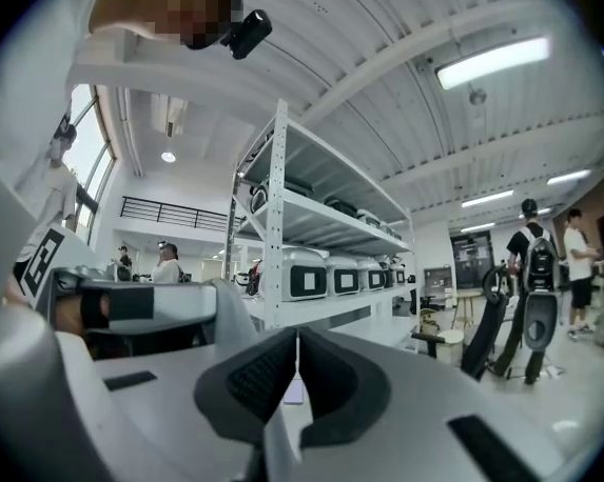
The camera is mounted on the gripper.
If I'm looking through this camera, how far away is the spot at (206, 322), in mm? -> Looks like 88 mm.
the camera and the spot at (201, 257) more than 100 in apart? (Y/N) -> Y
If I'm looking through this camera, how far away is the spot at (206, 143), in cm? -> It's 392.9 cm away.
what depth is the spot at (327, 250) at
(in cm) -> I'd estimate 159.0 cm.
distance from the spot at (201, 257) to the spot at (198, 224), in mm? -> Around 1278 mm, point to point.
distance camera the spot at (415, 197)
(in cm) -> About 323.6 cm.
